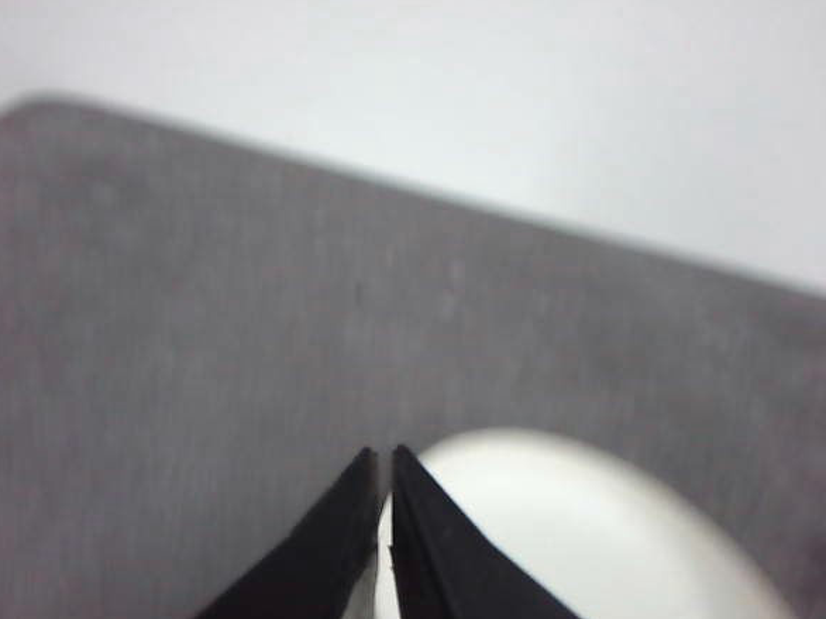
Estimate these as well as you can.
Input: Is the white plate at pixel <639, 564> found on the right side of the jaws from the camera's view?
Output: Yes.
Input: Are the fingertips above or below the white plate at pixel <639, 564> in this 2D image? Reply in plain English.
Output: The fingertips appear above the white plate at pixel <639, 564> in the 2D image.
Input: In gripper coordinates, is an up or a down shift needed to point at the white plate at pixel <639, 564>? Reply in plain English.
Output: For pointing at the white plate at pixel <639, 564>, the required vertical shift in the tool frame is down.
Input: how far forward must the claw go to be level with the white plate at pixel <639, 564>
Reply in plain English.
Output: In the gripper's forward direction, the gap from the tips to the white plate at pixel <639, 564> measures 16.4 centimetres.
